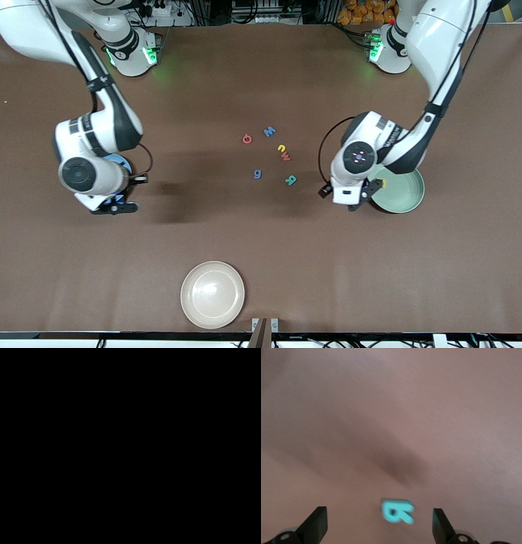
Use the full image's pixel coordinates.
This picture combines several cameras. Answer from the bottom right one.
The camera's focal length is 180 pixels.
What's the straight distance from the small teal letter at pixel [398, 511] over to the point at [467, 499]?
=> 0.081 meters.
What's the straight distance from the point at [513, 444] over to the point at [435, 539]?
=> 0.131 meters.
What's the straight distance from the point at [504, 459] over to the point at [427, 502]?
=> 0.096 meters.
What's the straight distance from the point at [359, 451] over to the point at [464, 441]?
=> 0.117 meters.
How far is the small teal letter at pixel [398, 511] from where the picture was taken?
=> 0.210 meters.
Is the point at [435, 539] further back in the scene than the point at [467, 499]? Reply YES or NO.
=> NO.
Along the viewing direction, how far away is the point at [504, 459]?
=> 0.192 meters.
